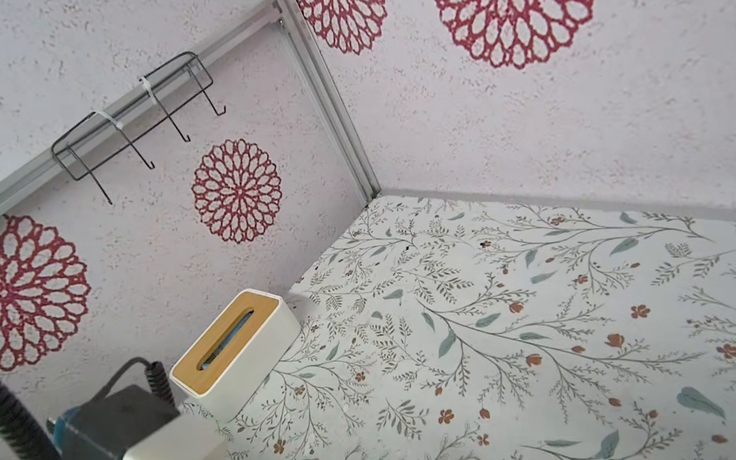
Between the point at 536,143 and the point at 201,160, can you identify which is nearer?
the point at 536,143

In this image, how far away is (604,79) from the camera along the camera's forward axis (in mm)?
532

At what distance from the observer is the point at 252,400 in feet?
1.88

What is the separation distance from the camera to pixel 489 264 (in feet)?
1.91

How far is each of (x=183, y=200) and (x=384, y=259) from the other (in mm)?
344

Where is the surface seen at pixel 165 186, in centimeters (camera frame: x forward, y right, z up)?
(67.3, -32.7, 6.4)

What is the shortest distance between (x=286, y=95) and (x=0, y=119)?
0.43 metres

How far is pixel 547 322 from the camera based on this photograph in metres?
0.47

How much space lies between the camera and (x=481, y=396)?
437 millimetres

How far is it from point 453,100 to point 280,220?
366 millimetres

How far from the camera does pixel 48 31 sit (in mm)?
557

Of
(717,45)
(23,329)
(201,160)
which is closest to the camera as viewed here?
(717,45)

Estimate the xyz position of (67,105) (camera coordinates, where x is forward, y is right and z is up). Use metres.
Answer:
(0.576, -0.416, 0.160)

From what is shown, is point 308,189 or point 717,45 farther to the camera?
point 308,189

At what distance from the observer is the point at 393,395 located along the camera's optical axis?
483 mm

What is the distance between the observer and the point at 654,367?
39.2cm

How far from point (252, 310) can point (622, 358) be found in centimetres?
48.0

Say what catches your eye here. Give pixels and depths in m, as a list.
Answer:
- wooden slotted lid (234, 346): 0.588 m
